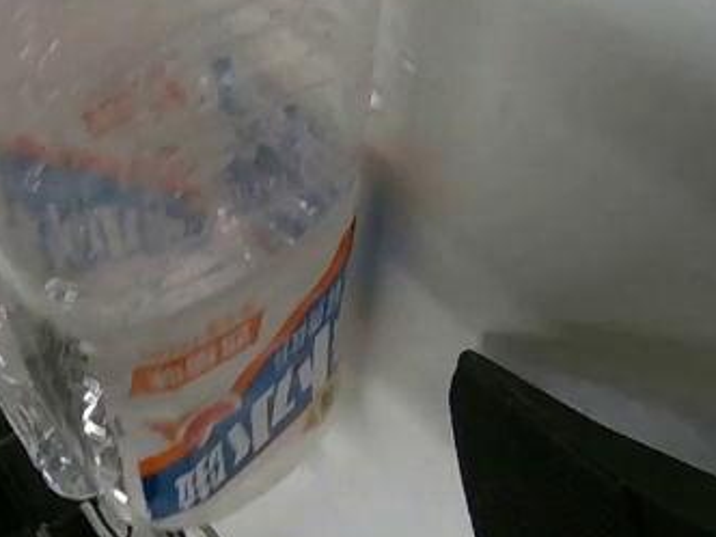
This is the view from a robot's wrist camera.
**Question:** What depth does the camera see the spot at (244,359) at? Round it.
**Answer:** 15 cm

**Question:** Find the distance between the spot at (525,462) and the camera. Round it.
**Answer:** 11 cm

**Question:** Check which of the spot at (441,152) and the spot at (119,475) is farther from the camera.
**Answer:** the spot at (119,475)

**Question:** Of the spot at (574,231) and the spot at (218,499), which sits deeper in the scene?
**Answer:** the spot at (218,499)

